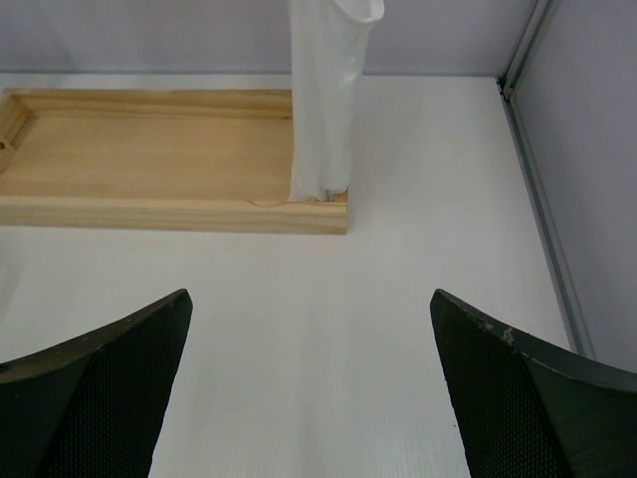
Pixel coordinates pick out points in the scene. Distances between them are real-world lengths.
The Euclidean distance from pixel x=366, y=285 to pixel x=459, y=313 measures 37 cm.
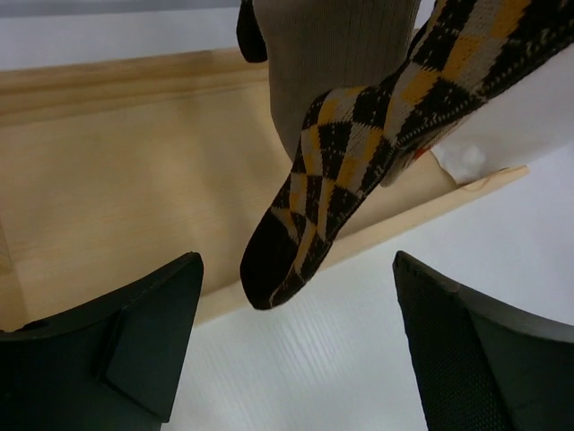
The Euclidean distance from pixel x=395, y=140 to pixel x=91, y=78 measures 29 cm.
